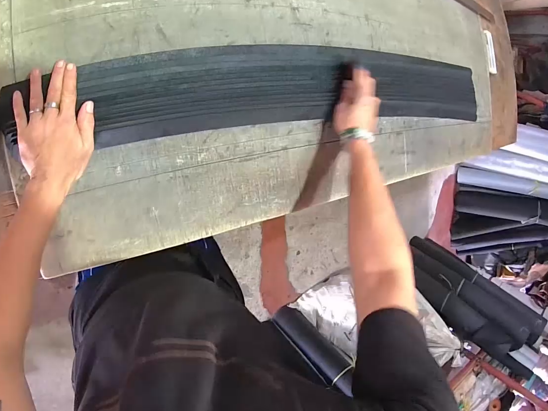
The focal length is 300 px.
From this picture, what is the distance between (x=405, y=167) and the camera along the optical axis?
71.2 cm

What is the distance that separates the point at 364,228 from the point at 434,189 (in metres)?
2.214

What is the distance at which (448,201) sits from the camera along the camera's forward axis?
2.487m

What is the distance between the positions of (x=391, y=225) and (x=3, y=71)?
1.953 ft

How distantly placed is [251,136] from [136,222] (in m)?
0.231

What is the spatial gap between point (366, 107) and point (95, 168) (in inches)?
18.81

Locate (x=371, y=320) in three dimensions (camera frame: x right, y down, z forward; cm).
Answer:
(11.6, 12.8, 31.7)

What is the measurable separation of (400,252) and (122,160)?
0.410 metres

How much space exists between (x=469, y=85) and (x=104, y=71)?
1.086 m

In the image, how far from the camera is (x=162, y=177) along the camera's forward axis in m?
0.431

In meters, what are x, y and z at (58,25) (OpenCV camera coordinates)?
(-0.290, -0.265, 0.293)

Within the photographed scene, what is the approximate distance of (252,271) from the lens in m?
1.570

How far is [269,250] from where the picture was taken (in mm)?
1616

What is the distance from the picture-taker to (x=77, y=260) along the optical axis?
38.8 cm

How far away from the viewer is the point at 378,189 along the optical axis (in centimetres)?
44.2

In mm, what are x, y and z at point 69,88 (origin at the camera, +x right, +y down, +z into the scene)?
(-261, -159, 310)

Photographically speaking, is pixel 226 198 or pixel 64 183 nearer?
pixel 64 183

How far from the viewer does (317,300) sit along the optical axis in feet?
5.651

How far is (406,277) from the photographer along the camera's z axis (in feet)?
1.181
